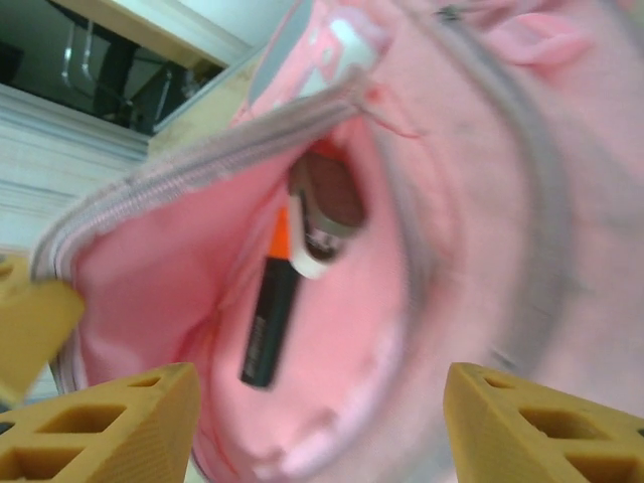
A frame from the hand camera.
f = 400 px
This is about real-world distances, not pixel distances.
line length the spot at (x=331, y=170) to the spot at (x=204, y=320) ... 14 centimetres
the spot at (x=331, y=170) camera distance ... 21 centimetres
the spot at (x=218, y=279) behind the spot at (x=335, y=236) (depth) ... 7 centimetres
